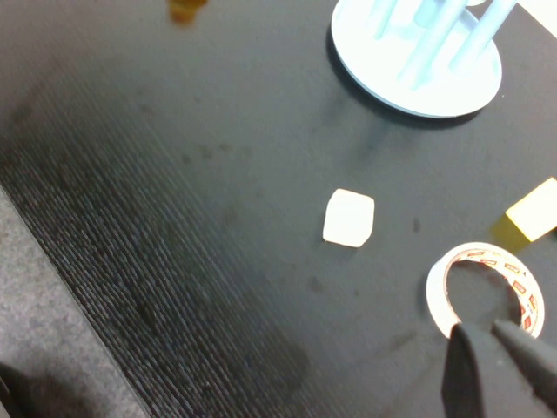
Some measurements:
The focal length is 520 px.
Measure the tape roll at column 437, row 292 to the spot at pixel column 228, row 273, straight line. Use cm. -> 16.4 centimeters
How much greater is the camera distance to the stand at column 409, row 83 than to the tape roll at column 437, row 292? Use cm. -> 11.3 centimeters
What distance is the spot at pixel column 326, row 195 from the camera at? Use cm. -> 45.1 centimeters
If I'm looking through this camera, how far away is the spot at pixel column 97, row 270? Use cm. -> 37.7 centimeters
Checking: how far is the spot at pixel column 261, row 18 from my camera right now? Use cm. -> 52.9 centimeters
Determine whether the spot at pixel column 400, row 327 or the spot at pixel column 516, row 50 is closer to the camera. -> The spot at pixel column 400, row 327
